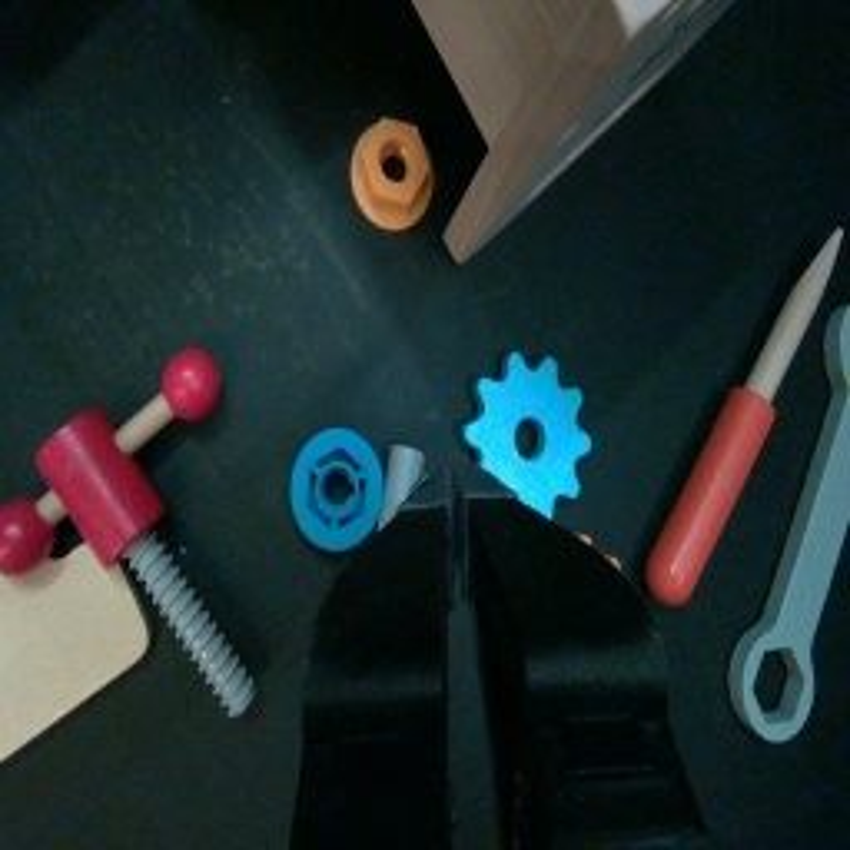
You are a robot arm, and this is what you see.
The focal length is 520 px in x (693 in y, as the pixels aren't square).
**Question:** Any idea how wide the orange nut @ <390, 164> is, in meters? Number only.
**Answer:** 0.030

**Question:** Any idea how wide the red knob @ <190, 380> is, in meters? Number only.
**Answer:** 0.018

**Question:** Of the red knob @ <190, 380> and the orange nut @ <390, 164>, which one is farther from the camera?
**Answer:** orange nut

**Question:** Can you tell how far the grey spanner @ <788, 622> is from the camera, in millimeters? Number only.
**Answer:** 225

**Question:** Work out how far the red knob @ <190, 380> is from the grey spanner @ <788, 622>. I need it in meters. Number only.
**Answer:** 0.255

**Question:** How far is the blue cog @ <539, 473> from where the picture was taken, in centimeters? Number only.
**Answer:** 21.0

